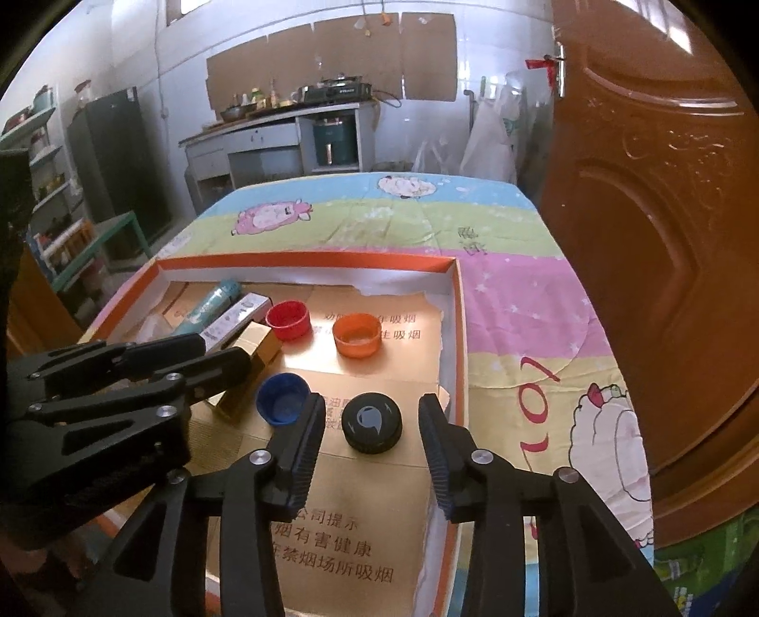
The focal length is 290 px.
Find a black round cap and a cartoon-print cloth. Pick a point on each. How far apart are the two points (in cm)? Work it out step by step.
Black round cap: at (373, 425), depth ≈ 13.2 cm
Cartoon-print cloth: at (549, 401), depth ≈ 15.0 cm
Difference across the image ≈ 10.6 cm
Depth difference = 15.0 − 13.2 = 1.8 cm
Straight-line distance = √(difference across the image² + depth difference²) = √(10.6² + 1.8²) = 10.8 cm
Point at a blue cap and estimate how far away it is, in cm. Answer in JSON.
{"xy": [280, 397], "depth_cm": 15.1}
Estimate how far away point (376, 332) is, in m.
0.18
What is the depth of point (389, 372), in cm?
16.6
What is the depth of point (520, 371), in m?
0.17
